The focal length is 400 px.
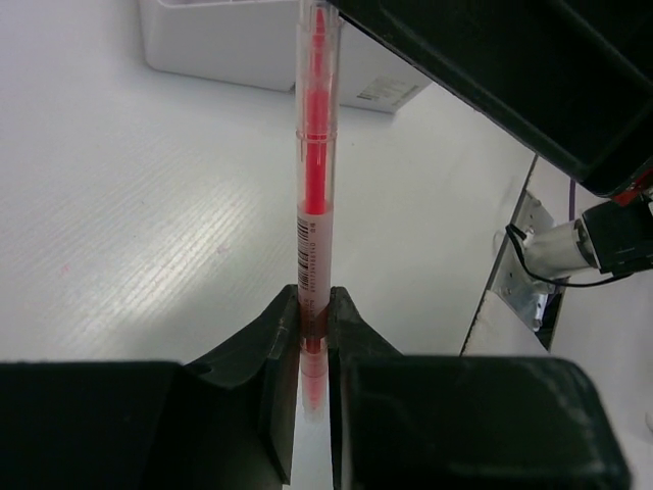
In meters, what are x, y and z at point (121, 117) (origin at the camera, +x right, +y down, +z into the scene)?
(-0.166, -0.106, 0.316)

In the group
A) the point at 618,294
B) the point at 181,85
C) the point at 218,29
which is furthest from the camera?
the point at 618,294

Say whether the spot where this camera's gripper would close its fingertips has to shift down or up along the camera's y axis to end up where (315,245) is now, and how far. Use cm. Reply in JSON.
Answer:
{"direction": "up", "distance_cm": 1.8}

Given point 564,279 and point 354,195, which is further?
point 564,279

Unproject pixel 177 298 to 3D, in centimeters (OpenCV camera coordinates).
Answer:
(-11.4, 3.6, 29.7)

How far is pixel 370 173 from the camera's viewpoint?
44.2cm

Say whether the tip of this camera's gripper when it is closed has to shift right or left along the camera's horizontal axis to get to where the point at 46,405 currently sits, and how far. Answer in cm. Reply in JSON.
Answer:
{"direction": "left", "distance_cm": 1.8}

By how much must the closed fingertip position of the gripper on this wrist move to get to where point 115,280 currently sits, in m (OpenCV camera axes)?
(-0.145, 0.005, 0.130)

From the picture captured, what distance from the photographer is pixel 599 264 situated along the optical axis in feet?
1.434

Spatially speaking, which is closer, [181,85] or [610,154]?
[610,154]

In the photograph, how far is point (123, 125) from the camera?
1.034 feet

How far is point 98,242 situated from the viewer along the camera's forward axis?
0.281m

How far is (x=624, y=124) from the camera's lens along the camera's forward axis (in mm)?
94

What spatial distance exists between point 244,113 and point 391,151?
0.180 metres

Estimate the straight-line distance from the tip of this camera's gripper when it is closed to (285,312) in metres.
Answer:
0.037

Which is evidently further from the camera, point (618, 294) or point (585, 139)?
point (618, 294)

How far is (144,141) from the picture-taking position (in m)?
0.320

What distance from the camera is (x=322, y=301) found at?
0.123 metres

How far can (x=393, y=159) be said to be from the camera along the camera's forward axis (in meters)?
0.469

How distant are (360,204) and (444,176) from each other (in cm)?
15.2

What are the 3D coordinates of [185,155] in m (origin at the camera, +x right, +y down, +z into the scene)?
(-0.121, -0.080, 0.335)

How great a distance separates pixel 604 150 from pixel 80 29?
1.255 ft

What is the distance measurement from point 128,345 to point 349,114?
32.7 centimetres

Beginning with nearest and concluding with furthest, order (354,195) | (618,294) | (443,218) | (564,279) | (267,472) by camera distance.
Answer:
(267,472) < (354,195) < (443,218) < (564,279) < (618,294)

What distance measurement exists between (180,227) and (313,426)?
0.192 m

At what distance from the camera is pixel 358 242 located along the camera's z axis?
1.324ft

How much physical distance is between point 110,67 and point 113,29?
0.040 metres
